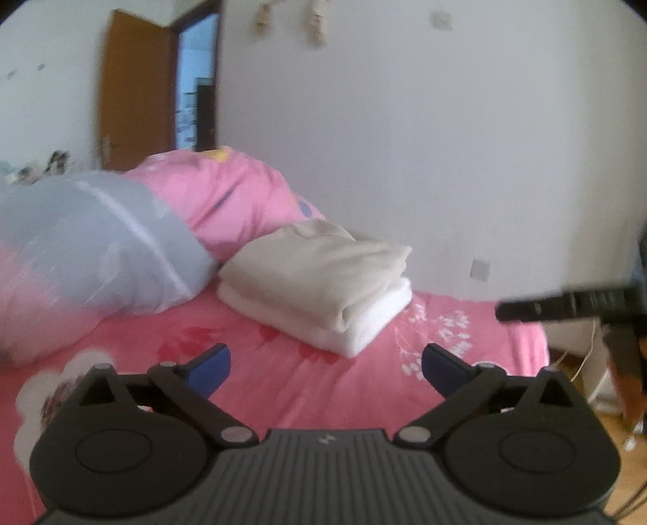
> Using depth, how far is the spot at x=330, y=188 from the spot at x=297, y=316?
A string stretched from the spot at x=330, y=188 to the spot at x=297, y=316 would measure 115 centimeters.
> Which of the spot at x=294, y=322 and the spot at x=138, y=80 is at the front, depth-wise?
Comparing the spot at x=294, y=322 with the spot at x=138, y=80, the nearer to the camera is the spot at x=294, y=322.
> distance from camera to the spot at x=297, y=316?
The range from the camera to the spot at x=297, y=316 is 42 centimeters.
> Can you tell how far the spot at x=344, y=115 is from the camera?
From where the picture was taken, the spot at x=344, y=115 is about 127 centimeters away.
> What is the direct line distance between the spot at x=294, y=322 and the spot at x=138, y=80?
Between the spot at x=294, y=322 and the spot at x=138, y=80, the distance is 237 centimeters.
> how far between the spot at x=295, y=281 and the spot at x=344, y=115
The actual distance between the spot at x=295, y=281 and the spot at x=344, y=115 is close to 116 centimeters.
